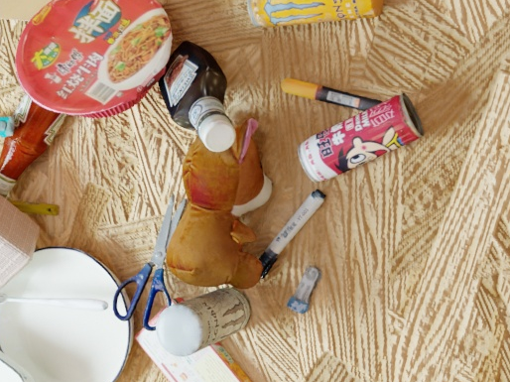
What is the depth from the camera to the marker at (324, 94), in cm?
104.6
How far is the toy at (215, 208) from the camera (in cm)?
105.1
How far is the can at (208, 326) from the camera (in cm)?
105.1
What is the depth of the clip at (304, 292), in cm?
107.0
